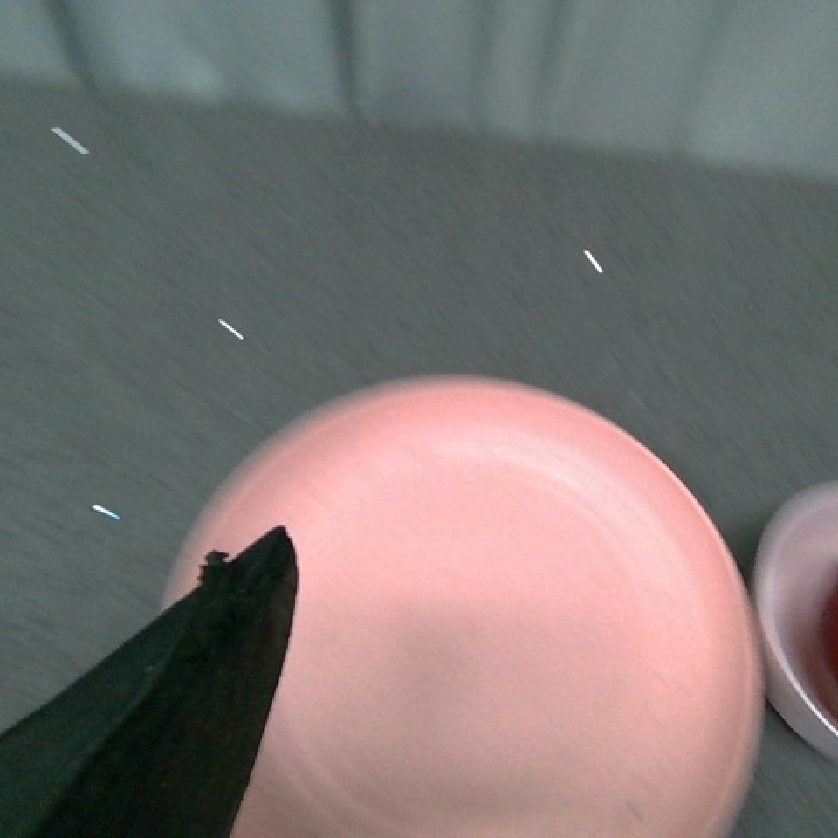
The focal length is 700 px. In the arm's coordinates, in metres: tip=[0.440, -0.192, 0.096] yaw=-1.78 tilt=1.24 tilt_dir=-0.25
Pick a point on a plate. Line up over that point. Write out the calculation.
Plate: at (522, 653)
Where the gripper would land: (447, 834)
Error right in the image ≈ 0.027 m
Error up in the image ≈ 0.066 m
Image right, in the arm's axes = (cos(yaw), sin(yaw)) = (cos(-1.78), sin(-1.78)) = (-0.208, -0.978)
Image up, in the arm's axes = (-sin(yaw), cos(yaw)) = (0.978, -0.208)
Move = error right × image right + error up × image up = 0.027 × (-0.208, -0.978) + 0.066 × (0.978, -0.208) = (0.059, -0.040) m
New position = tip + move = (0.440, -0.192) + (0.059, -0.040) = (0.499, -0.232) m
Distance to move = √(0.059² + (-0.040)²) = 0.071 m
Already lined up (within 0.02 m)? 0.071 ≥ 0.02, so no
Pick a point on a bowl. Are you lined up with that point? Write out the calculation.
Bowl: at (809, 536)
Where the gripper would land: (447, 834)
Error right in the image ≈ 0.154 m
Error up in the image ≈ 0.118 m
Image right, in the arm's axes = (cos(yaw), sin(yaw)) = (cos(-1.78), sin(-1.78)) = (-0.208, -0.978)
Image up, in the arm's axes = (-sin(yaw), cos(yaw)) = (0.978, -0.208)
Move = error right × image right + error up × image up = 0.154 × (-0.208, -0.978) + 0.118 × (0.978, -0.208) = (0.083, -0.175) m
New position = tip + move = (0.440, -0.192) + (0.083, -0.175) = (0.523, -0.367) m
Distance to move = √(0.083² + (-0.175)²) = 0.194 m
Lined up (within 0.02 m)? 0.194 ≥ 0.02, so no
